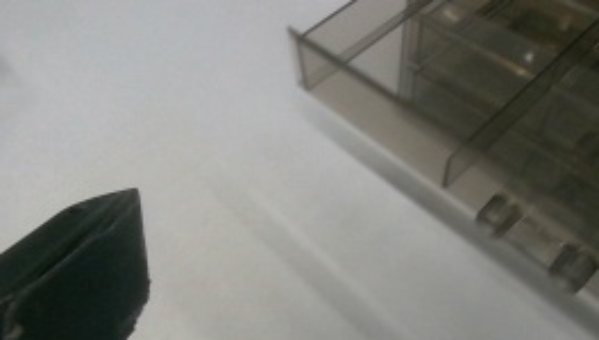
<question>quick q: the box @ (x=591, y=55) farther from cam than point (x=100, y=227)? Write 1 for yes and 0 for no.</question>
<answer>1</answer>
<question>What's the z-distance of point (x=357, y=39) from the camera?</question>
<answer>21.0 cm</answer>
<question>Say which is nearer to the lens: point (x=498, y=198) or point (x=296, y=225).</question>
<answer>point (x=498, y=198)</answer>
<question>Give an estimate of the distance between point (x=498, y=198) and the box @ (x=591, y=55).</question>
<answer>7.9 cm</answer>
<question>If I'm looking through this camera, how far away is point (x=212, y=85)?</question>
<answer>32.1 cm</answer>
<question>Depth estimate for point (x=441, y=94), please.</question>
<answer>24.9 cm</answer>
<question>what depth is point (x=448, y=200) at</question>
<answer>24.7 cm</answer>
